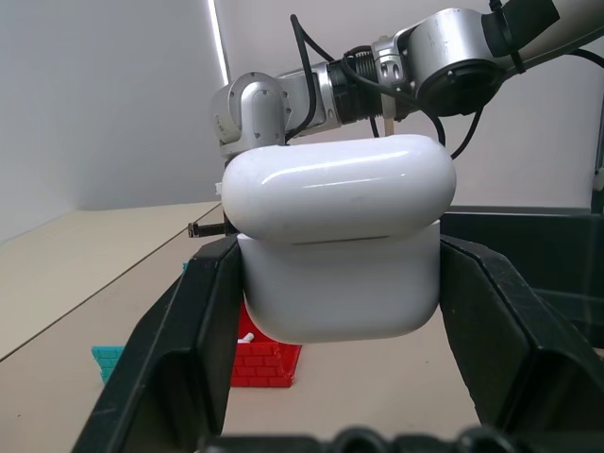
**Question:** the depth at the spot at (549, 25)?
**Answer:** 25.6 centimeters

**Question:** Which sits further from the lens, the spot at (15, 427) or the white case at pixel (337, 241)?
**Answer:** the spot at (15, 427)

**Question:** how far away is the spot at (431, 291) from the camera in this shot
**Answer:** 8.9 centimeters

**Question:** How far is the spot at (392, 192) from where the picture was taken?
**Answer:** 7.6 centimeters

